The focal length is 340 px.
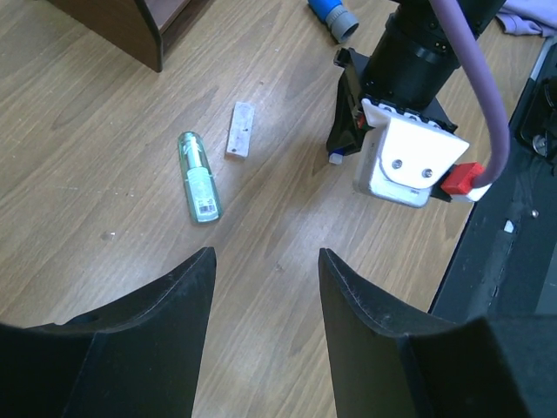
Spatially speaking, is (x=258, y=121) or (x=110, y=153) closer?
(x=110, y=153)

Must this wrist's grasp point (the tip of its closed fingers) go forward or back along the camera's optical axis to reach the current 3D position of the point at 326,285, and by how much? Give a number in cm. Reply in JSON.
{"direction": "back", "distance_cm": 3.0}

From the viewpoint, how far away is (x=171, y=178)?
0.311 metres

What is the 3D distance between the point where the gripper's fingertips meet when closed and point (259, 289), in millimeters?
174

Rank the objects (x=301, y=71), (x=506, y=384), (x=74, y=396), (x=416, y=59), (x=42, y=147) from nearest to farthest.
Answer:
(x=506, y=384), (x=74, y=396), (x=416, y=59), (x=42, y=147), (x=301, y=71)

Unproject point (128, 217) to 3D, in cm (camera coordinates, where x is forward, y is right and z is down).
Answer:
(29.4, -13.2, 0.4)

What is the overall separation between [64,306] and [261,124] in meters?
0.237

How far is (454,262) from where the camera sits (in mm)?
384

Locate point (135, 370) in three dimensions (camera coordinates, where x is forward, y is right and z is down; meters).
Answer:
(0.069, -0.030, 0.032)

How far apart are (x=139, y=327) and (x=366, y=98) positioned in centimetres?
20.5

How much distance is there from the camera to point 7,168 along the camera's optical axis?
275 millimetres

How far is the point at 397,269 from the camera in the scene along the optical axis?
36.1cm

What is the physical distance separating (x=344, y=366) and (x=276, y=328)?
0.235 metres

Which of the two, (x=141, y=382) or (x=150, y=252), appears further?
(x=150, y=252)

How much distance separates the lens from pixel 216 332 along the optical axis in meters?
0.297

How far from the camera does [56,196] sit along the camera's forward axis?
0.281 metres

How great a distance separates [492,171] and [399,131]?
1.97 inches

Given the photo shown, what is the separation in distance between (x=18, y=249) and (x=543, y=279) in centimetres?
55.3

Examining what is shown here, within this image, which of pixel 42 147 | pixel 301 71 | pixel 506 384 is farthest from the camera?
pixel 301 71

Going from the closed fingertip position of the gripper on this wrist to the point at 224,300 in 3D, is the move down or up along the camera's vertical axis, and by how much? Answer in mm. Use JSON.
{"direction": "down", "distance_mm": 60}

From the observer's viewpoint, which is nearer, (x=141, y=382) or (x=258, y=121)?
(x=141, y=382)

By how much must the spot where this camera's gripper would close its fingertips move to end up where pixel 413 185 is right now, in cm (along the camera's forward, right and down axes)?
(3.9, 8.0, -3.4)

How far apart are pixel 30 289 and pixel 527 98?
0.621 metres

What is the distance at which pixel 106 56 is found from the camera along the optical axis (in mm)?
316

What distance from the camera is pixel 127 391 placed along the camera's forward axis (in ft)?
0.218

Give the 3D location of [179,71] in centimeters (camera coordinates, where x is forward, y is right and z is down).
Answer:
(33.3, -9.9, -13.9)

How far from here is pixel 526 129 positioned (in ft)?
1.475
